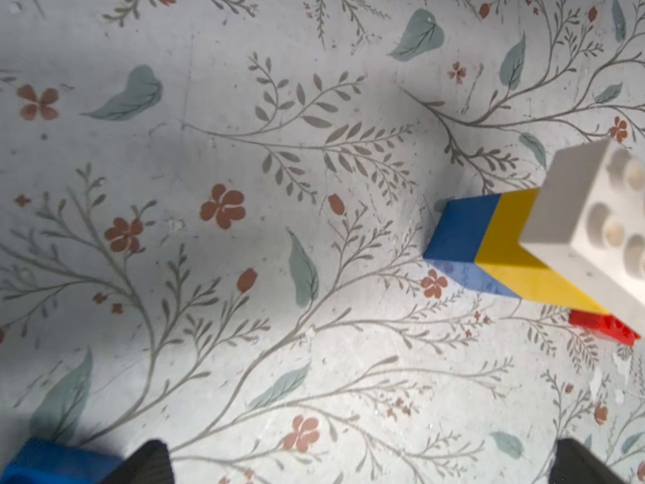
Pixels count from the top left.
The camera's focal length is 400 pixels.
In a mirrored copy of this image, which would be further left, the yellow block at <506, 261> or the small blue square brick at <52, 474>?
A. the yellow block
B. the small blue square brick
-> A
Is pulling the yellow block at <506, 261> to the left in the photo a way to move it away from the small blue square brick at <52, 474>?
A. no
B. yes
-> A
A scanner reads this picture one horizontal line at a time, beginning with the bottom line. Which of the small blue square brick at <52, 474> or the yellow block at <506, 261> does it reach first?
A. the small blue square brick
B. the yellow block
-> A
